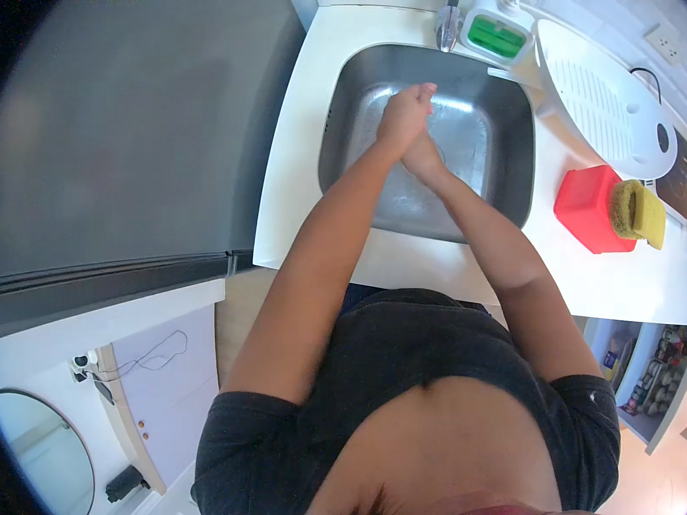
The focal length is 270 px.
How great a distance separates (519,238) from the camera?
0.283 metres

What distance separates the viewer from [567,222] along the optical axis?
0.344m

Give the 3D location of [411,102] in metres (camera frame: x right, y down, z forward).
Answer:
(0.088, -0.214, 0.308)

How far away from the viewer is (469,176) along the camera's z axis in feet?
1.872

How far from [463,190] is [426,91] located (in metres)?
0.152

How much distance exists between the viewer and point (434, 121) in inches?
22.58

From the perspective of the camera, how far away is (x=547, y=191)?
13.87 inches

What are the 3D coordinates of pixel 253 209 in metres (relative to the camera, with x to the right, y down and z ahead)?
(-0.161, -0.085, 0.446)

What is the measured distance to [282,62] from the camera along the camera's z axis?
0.412m

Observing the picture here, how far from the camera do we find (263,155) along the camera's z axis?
0.434 meters

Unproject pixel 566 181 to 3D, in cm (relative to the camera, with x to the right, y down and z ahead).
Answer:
(40.2, -14.4, 33.9)

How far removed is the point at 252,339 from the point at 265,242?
10.02 inches

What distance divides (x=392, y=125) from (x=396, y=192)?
1.021 feet

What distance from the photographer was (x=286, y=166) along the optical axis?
43.0cm

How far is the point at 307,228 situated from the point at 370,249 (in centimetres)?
16.8

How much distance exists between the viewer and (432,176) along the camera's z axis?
0.343 metres

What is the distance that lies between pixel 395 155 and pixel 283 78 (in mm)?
302
